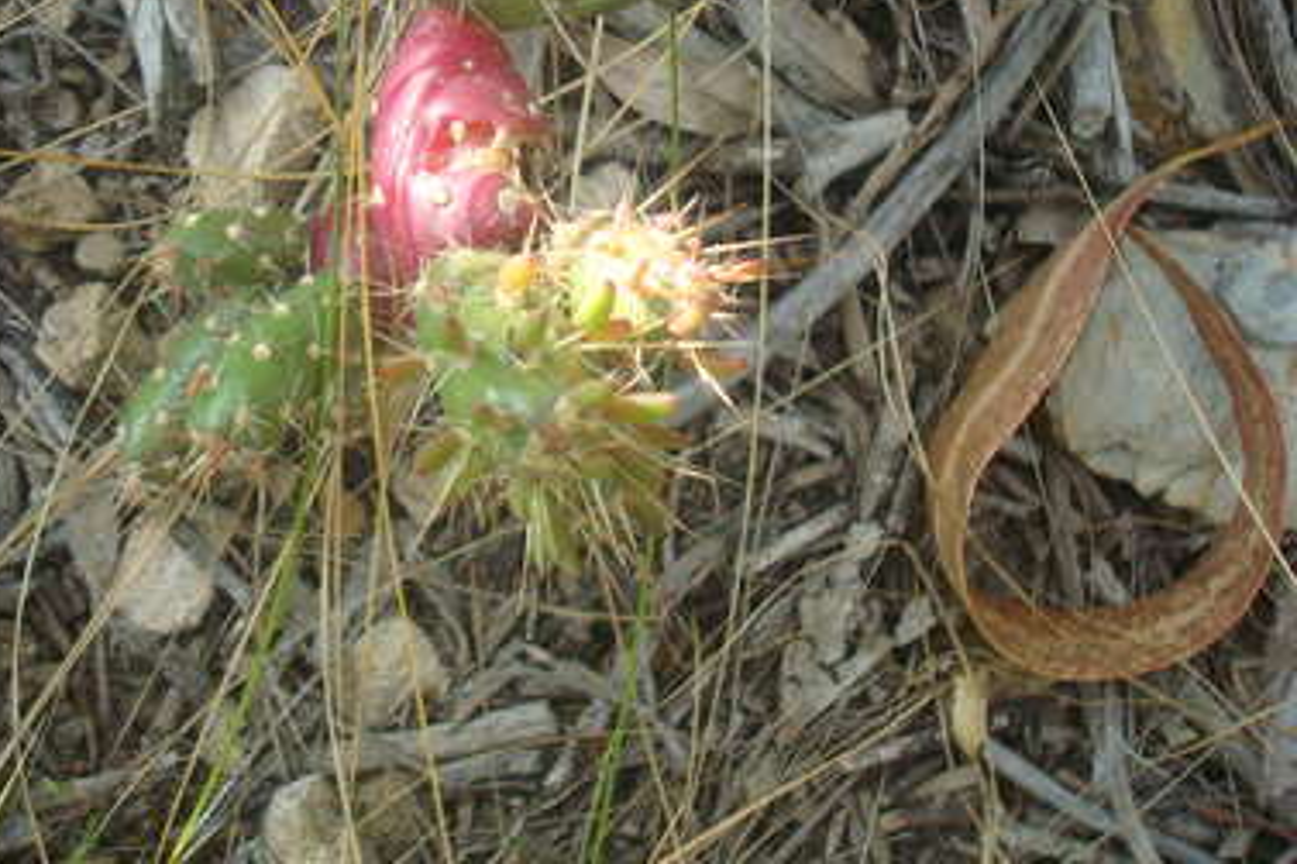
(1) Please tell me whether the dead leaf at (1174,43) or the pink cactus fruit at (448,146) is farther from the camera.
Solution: the dead leaf
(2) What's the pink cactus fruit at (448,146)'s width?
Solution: 31 millimetres
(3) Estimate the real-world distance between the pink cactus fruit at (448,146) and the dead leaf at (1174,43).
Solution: 180 millimetres
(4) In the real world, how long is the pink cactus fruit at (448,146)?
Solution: 49 millimetres
